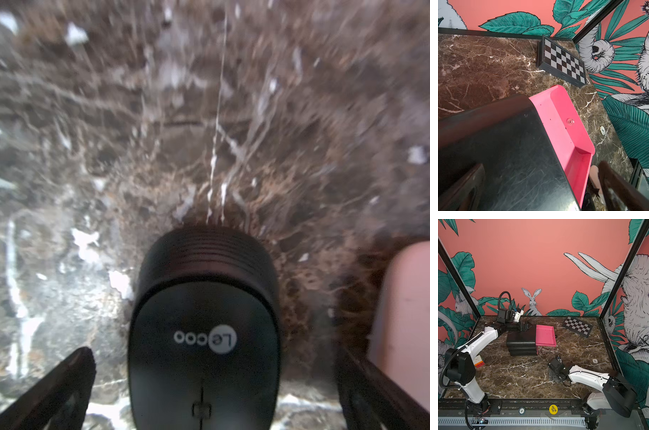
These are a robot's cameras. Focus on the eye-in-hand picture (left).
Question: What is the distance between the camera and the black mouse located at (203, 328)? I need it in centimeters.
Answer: Approximately 7.6 cm.

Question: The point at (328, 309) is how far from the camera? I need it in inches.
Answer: Approximately 4.2 in.

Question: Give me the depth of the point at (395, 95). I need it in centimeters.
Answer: Approximately 10.1 cm.

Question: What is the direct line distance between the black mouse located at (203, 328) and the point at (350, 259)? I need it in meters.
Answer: Approximately 0.072 m.

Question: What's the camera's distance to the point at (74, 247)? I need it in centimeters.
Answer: Approximately 10.7 cm.

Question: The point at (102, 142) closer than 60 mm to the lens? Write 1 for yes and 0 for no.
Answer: 0

